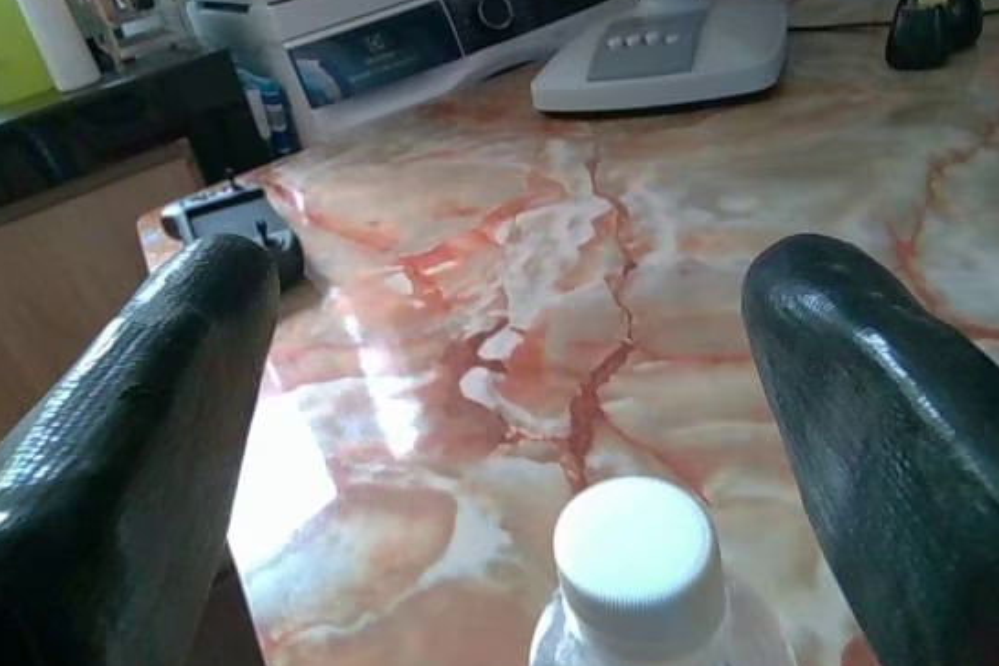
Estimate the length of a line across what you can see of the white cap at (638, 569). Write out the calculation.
Real size: about 2.8 cm
Endpoints: (560, 585), (720, 553)
Size in pixels = sqrt((720 - 560)^2 + (585 - 553)^2) = 163 px
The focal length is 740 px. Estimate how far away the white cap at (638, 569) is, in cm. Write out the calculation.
Distance from the camera = focal length * real size / size in pixels = 740 * 2.8 / 163 = 12.7 cm
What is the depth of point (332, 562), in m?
0.33
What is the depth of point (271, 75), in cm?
103.9
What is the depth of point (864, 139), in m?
0.55
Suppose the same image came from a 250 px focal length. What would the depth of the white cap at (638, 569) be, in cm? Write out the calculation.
Distance from the camera = focal length * real size / size in pixels = 250 * 2.8 / 163 = 4.3 cm
